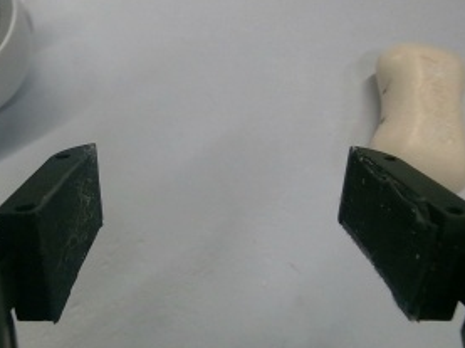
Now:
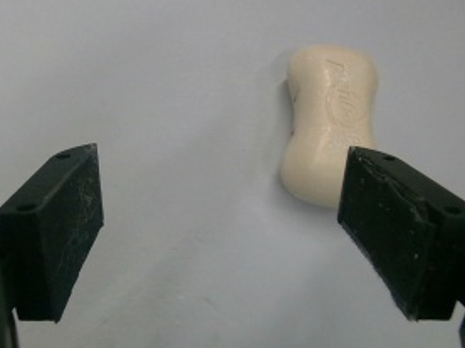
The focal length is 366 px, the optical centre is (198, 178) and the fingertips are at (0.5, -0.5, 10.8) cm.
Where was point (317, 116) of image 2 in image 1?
[411, 104]
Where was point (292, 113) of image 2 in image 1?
[380, 104]
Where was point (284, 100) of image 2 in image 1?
[371, 92]
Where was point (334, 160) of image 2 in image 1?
[429, 145]
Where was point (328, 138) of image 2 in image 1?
[422, 125]
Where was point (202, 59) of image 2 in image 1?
[294, 49]
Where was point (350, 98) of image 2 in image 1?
[442, 91]
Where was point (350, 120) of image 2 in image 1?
[443, 110]
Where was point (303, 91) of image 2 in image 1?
[394, 83]
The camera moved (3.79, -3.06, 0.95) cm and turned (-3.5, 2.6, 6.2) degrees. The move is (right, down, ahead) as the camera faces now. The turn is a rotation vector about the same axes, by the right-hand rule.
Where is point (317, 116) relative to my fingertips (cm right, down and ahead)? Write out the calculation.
Same point in image 1: (411, 104)
Lens distortion: small
With the camera's turn undone = (411, 104) rotated by (3.5, -2.6, -6.2) degrees = (382, 61)
Parallax in x = 382 - 317 = 65 px
Pixels from centre = 382 - 198 = 184 px
Depth = (focal length × move right - pixels from centre × move ahead) / parallax = (366 × 3.79 - 184 × 0.95) / 65 = (1387.14 - 174.8) / 65 = 1212.34 / 65 = 18.7 cm
Right of the camera = (x - centre x) × depth / focal length = (317 - 198) × 18.7 / 366 = 6.1 cm
Down from the camera = (y - centre y) × depth / focal length = (116 - 178) × 18.7 / 366 = -3.2 cm
From the fingertips = (right, down, depth) - fingertips = (6.1, -3.2, 18.7) - (0.5, -0.5, 10.8) = (5.6, -2.7, 7.9) cm
Would closing now pinch that exact spot? no
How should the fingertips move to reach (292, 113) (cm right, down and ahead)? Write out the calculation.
Same point in image 1: (380, 104)
Lens distortion: small
With the camera's turn undone = (380, 104) rotated by (3.5, -2.6, -6.2) degrees = (352, 64)
Parallax in x = 352 - 292 = 60 px
Pixels from centre = 352 - 198 = 154 px
Depth = (focal length × move right - pixels from centre × move ahead) / parallax = (366 × 3.79 - 154 × 0.95) / 60 = (1387.14 - 146.3) / 60 = 1240.84 / 60 = 20.7 cm
Right of the camera = (x - centre x) × depth / focal length = (292 - 198) × 20.7 / 366 = 5.3 cm
Down from the camera = (y - centre y) × depth / focal length = (113 - 178) × 20.7 / 366 = -3.7 cm
From the fingertips = (right, down, depth) - fingertips = (5.3, -3.7, 20.7) - (0.5, -0.5, 10.8) = (4.8, -3.2, 9.9) cm
Would closing now pinch that exact spot? no
